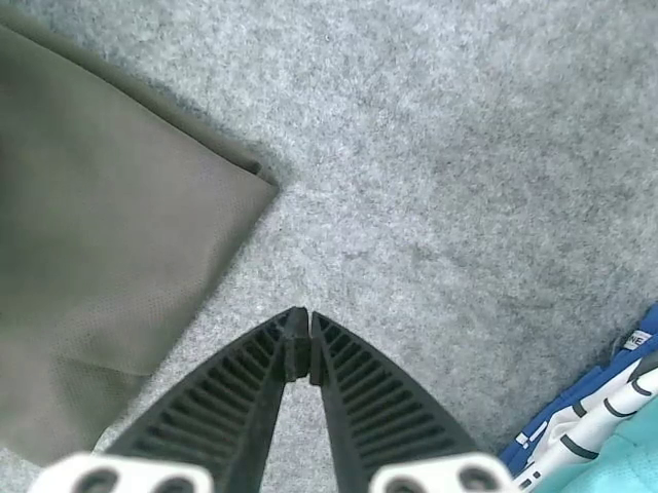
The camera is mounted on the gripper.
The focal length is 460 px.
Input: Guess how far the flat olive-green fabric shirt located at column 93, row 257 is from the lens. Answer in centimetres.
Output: 20.7 cm.
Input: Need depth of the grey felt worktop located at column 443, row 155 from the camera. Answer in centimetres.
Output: 20.0 cm.
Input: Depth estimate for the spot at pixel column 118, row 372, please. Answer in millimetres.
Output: 222 mm.
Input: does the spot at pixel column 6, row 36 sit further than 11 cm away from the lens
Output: Yes.
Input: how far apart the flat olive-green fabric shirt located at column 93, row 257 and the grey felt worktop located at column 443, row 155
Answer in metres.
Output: 0.161 m.
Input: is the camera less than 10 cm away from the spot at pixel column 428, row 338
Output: No.
